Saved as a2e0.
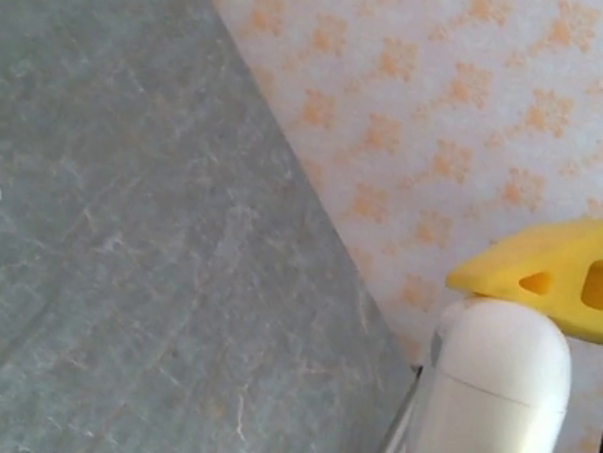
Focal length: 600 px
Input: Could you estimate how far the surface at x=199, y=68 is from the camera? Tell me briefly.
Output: 688 millimetres, roughly.
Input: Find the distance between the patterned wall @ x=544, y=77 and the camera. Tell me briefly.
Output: Around 693 millimetres.
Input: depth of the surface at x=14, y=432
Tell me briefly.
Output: The depth is 357 millimetres.
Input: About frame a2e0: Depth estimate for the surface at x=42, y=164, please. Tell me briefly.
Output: That's 458 millimetres.
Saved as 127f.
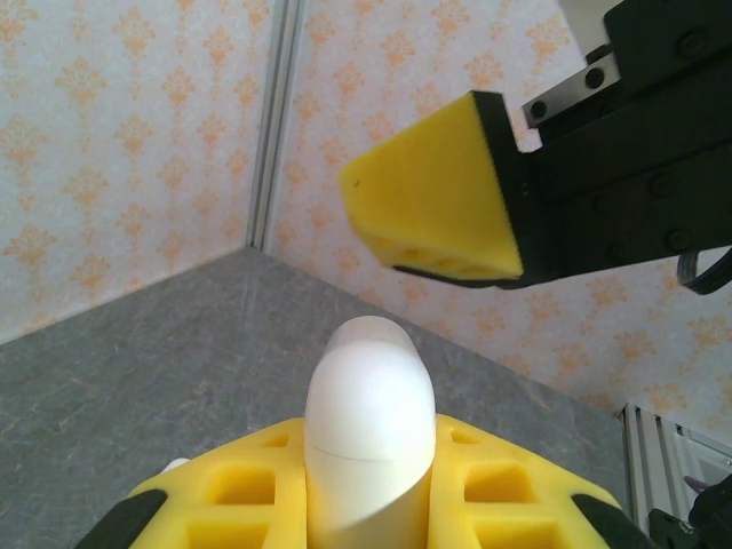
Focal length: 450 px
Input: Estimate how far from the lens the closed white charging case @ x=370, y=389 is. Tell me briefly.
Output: The camera is 66 millimetres from the closed white charging case @ x=370, y=389.
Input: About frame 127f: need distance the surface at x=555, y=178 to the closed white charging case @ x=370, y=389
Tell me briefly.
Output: Around 109 millimetres.
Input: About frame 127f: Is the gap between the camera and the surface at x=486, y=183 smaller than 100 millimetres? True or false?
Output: false
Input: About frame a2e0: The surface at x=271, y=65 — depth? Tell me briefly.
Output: The depth is 825 millimetres.
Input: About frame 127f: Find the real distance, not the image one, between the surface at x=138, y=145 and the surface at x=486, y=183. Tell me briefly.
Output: Around 607 millimetres, point to point.
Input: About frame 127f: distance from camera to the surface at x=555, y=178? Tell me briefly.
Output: 143 millimetres from the camera.
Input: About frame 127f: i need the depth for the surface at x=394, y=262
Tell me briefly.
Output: Close to 128 millimetres.
